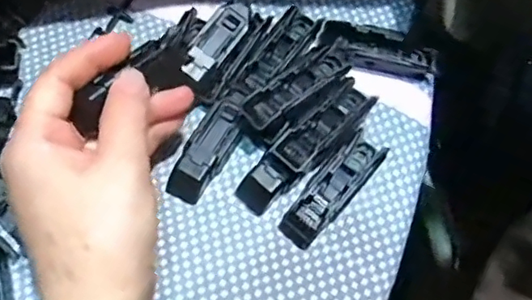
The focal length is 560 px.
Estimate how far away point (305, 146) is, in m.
0.28
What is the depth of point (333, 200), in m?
0.28
